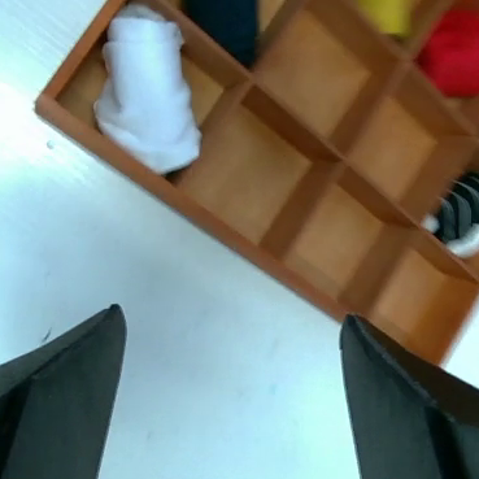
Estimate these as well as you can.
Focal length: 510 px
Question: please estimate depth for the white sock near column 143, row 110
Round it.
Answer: ~29 cm

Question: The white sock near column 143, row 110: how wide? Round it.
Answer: ~5 cm

